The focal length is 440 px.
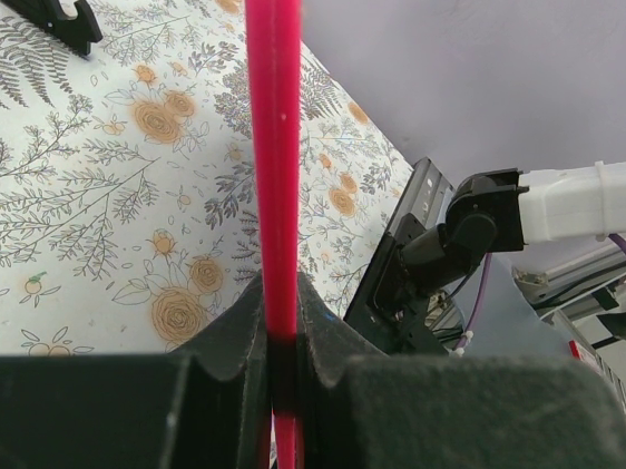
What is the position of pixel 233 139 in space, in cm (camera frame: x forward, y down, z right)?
(41.7, -9.1, -7.7)

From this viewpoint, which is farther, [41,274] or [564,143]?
[564,143]

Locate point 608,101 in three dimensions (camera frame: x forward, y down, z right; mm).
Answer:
(606, -180, 400)

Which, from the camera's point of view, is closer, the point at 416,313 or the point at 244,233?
the point at 244,233

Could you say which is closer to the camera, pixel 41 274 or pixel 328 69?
pixel 41 274

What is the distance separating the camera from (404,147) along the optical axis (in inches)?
29.02

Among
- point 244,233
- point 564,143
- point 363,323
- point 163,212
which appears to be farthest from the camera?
point 564,143

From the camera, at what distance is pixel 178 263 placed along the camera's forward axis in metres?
0.303

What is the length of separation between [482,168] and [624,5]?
0.265m

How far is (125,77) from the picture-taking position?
358 millimetres

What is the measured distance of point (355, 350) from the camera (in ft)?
0.273

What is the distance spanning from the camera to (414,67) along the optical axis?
66.7 cm

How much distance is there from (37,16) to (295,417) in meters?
0.359

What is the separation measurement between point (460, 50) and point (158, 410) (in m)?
0.700

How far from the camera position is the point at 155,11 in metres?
0.436

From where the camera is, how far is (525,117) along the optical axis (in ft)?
2.140

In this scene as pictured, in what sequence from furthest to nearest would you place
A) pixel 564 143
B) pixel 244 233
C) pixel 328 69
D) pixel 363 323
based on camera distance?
pixel 328 69 > pixel 564 143 > pixel 363 323 > pixel 244 233

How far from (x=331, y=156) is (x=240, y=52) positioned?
164mm

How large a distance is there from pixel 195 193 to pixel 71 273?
12.4 cm

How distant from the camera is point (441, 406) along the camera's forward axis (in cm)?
3.2

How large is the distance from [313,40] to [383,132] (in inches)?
7.36

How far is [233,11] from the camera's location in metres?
0.551

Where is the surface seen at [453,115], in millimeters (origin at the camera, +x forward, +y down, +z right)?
(685, -185, 218)
